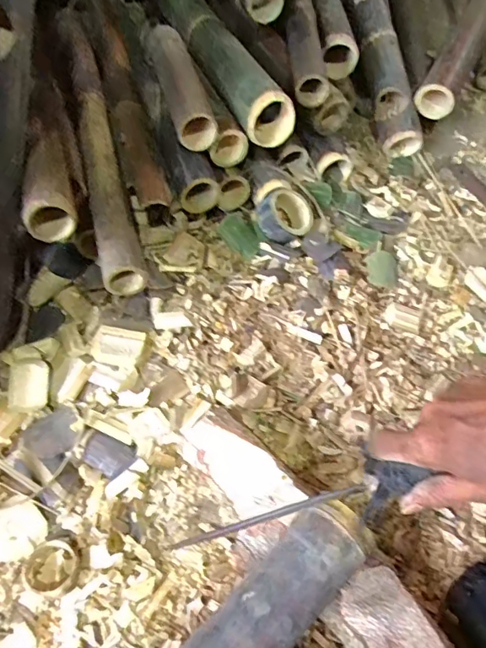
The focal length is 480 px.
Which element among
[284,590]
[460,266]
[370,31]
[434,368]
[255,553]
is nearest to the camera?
[284,590]

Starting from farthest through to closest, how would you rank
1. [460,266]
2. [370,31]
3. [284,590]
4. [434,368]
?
[370,31] > [460,266] > [434,368] > [284,590]

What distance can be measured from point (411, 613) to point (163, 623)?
219 mm

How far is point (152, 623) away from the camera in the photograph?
16.97 inches

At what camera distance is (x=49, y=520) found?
18.80 inches

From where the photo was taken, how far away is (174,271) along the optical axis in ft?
2.140

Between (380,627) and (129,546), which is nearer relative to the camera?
(380,627)

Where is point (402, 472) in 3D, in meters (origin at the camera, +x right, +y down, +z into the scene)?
(0.124, 0.116, 0.375)

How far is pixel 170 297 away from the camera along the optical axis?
63.2 centimetres

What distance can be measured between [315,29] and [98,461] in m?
0.707

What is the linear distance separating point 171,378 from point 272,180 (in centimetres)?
33.3

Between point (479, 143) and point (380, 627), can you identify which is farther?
point (479, 143)

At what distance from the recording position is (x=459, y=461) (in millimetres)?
334

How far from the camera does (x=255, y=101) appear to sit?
2.052ft

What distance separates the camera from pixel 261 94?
0.631 meters

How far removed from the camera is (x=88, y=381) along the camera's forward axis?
55.4 centimetres

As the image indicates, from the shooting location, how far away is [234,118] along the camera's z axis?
675 millimetres

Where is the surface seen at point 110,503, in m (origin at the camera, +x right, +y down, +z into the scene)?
(-0.134, 0.182, 0.486)

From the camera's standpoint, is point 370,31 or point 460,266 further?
point 370,31

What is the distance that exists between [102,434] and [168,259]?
10.20 inches

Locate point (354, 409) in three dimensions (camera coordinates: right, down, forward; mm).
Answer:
(132, 101, 565)

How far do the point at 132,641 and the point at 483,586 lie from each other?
329 millimetres

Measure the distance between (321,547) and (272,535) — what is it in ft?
0.189
